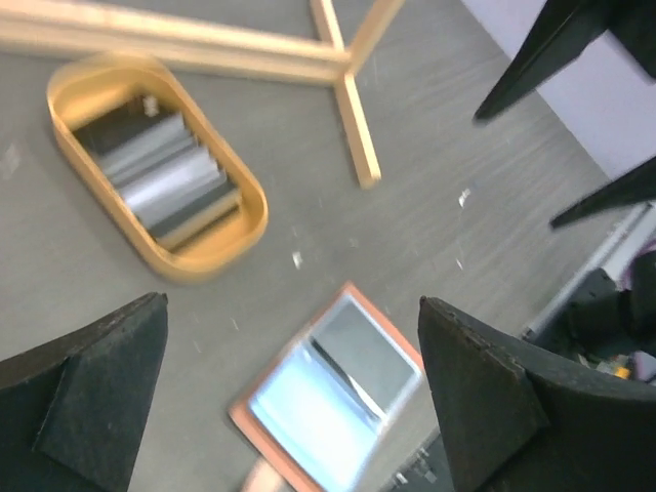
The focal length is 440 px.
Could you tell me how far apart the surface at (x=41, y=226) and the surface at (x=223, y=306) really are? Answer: approx. 14.4 centimeters
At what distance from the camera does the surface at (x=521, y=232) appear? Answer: approx. 51.9 centimeters
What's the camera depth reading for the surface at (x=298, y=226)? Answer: approx. 39.7 centimeters
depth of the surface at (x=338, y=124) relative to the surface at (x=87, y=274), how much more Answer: approx. 15.8 centimeters
